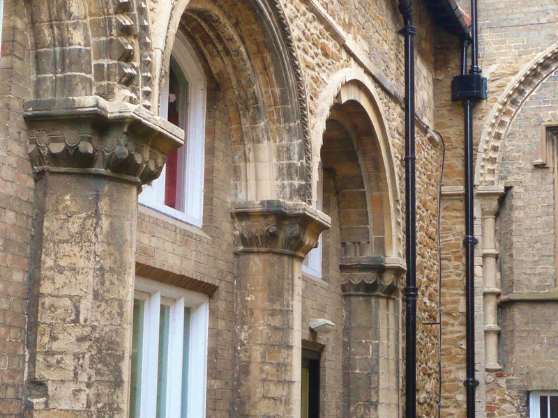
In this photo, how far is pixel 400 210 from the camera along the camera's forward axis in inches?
470

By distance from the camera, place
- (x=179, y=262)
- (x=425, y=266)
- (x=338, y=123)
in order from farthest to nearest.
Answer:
(x=425, y=266), (x=338, y=123), (x=179, y=262)

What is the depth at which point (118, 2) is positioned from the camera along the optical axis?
5926 millimetres

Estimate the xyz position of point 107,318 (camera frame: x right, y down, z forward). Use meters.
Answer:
(-0.98, 0.63, 5.62)

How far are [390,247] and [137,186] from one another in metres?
6.08

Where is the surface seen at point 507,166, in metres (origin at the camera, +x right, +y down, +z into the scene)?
(3.33, -0.62, 14.34)

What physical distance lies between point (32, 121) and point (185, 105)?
2.81 meters

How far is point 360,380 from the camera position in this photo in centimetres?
1140

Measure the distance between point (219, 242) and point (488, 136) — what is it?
7.00 m

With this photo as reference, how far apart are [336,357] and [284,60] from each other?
4.15 meters

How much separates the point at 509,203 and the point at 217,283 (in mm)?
7081

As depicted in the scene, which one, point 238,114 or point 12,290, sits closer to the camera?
point 12,290

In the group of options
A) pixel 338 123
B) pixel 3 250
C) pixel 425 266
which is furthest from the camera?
pixel 425 266

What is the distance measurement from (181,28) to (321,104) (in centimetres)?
177

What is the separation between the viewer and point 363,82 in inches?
424

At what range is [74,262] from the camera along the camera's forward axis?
5602 millimetres

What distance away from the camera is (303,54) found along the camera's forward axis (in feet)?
29.9

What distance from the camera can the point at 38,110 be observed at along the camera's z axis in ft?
18.9

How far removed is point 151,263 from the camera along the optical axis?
7316 mm

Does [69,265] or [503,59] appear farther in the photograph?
[503,59]

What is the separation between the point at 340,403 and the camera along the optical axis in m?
11.4

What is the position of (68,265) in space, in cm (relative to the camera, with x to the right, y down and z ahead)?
(-120, 32, 560)

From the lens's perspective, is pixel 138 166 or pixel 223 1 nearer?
pixel 138 166
